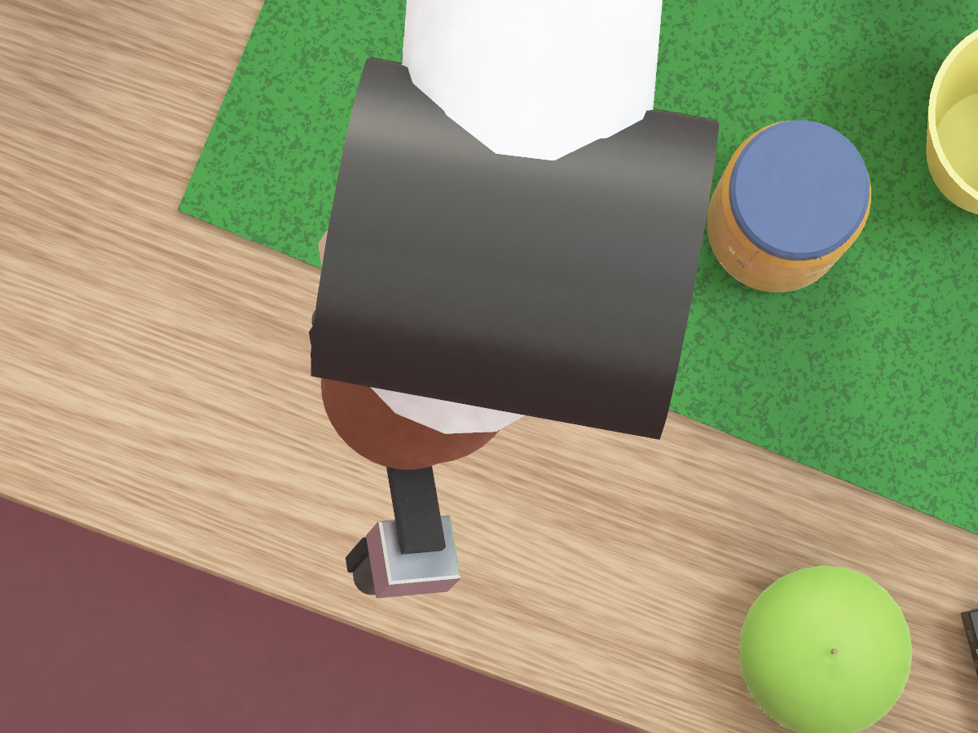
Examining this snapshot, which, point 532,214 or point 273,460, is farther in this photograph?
point 273,460

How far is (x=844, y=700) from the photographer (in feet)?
5.15

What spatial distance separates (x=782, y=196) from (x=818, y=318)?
13.8 cm

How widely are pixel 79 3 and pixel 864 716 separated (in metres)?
0.51

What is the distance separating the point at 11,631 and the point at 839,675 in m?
1.13

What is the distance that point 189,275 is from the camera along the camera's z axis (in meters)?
1.66

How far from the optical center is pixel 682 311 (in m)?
1.05

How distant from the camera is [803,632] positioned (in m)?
1.57

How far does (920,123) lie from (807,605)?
0.828 ft

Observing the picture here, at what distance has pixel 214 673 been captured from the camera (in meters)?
2.56

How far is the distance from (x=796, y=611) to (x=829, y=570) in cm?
3.0

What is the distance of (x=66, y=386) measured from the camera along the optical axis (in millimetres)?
1651

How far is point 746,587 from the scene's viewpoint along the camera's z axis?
1.64 metres

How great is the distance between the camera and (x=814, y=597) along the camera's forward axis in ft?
5.17

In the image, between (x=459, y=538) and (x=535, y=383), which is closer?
(x=535, y=383)

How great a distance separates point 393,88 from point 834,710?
1.944 ft

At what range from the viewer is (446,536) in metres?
1.22

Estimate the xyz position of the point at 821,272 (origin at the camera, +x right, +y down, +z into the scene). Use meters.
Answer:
(0.156, -0.044, 1.597)

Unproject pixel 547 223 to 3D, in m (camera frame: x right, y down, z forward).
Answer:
(0.018, -0.044, 1.047)

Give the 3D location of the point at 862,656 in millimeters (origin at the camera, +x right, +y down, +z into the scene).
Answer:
(172, 133, 1568)
